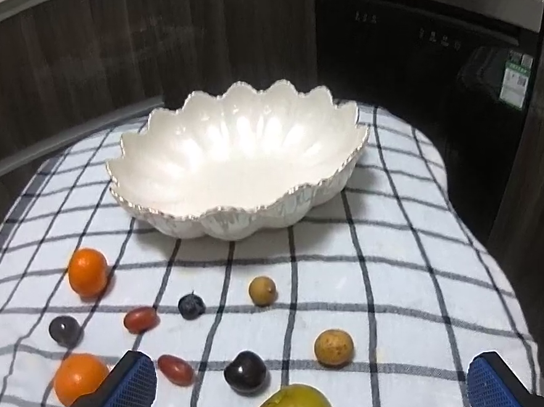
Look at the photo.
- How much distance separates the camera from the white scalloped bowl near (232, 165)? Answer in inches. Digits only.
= 17.9
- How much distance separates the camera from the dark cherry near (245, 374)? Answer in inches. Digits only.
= 9.4
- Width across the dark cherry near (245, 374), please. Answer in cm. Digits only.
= 2.7
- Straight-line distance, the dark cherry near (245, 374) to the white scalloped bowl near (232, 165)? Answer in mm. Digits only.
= 288
